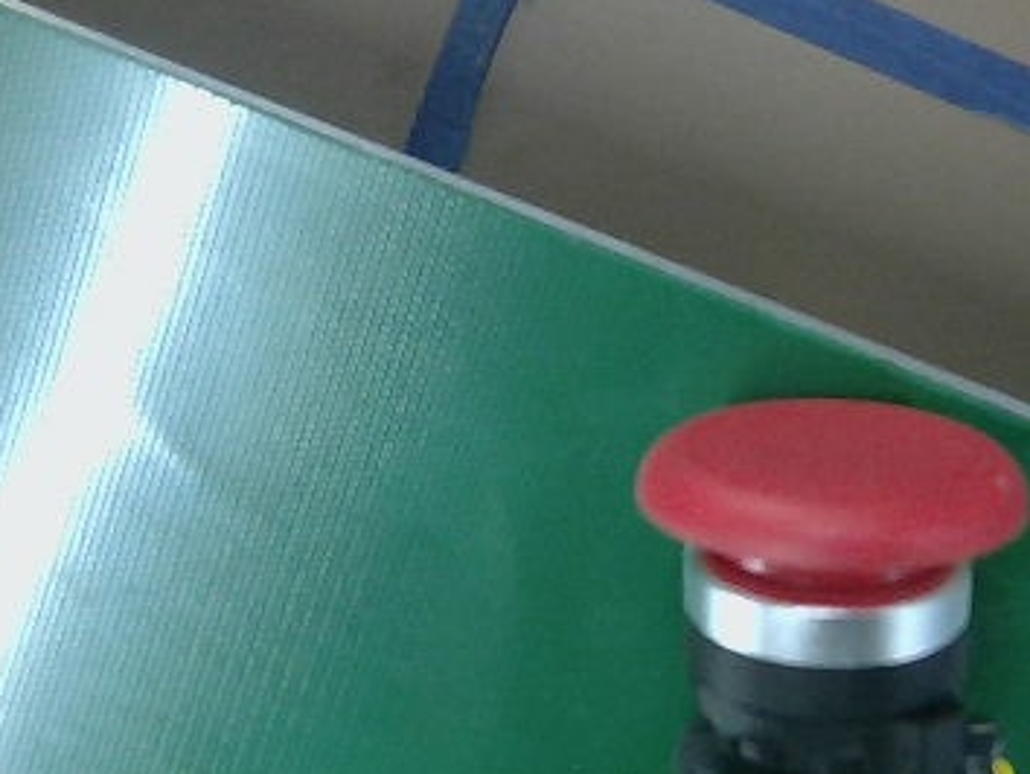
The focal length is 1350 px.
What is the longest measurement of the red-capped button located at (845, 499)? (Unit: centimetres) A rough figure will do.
4
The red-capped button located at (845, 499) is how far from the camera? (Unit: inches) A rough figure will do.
5
